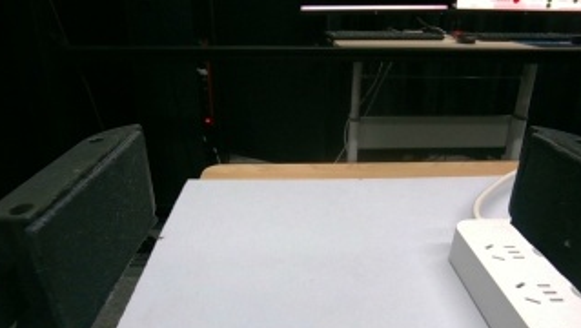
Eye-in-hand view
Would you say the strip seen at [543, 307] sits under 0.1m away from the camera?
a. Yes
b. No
b. No

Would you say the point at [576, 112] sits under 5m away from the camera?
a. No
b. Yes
b. Yes

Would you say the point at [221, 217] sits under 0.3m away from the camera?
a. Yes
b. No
b. No

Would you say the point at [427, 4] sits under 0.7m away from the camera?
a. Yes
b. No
b. No

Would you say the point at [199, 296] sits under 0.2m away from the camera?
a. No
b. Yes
a. No

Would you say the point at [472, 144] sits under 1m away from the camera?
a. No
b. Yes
a. No

